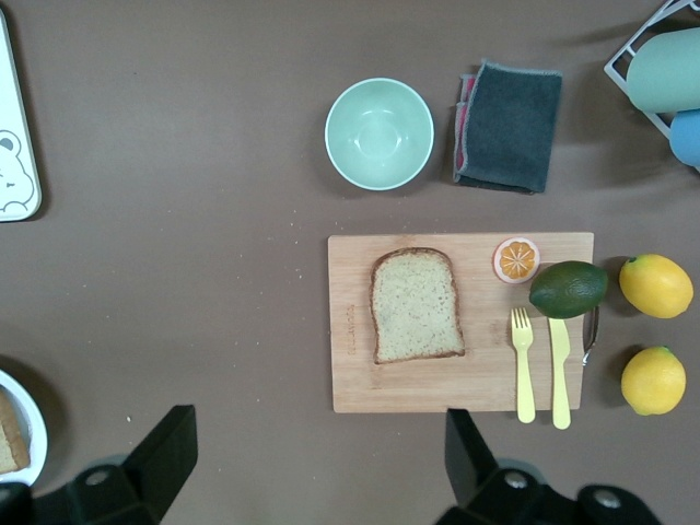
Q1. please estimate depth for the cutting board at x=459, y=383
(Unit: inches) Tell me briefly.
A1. Maybe 21.9 inches.

